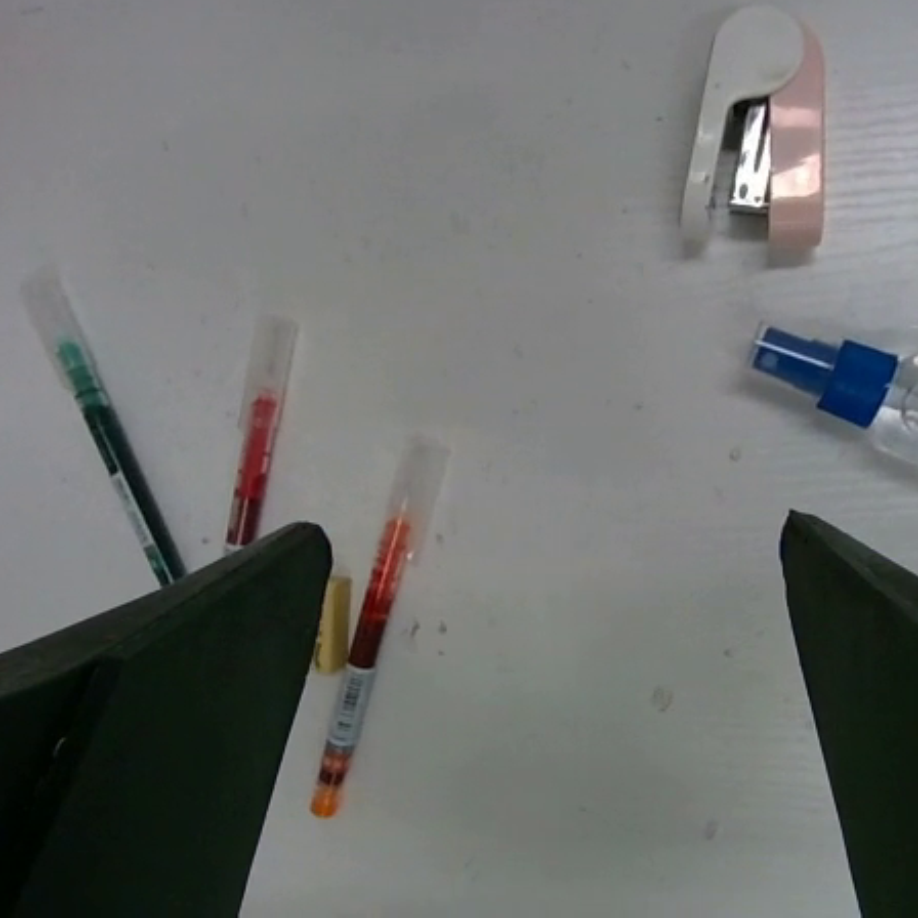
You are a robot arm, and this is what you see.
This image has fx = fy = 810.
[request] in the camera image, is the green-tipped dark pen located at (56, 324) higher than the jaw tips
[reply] yep
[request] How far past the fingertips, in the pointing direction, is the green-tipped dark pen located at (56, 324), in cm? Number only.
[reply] 15.0
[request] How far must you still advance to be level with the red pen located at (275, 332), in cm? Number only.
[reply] 13.2
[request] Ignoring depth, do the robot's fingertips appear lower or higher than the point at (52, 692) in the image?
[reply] higher
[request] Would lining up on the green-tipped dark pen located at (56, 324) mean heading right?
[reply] nope
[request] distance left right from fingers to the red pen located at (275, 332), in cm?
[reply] 10.4 to the left
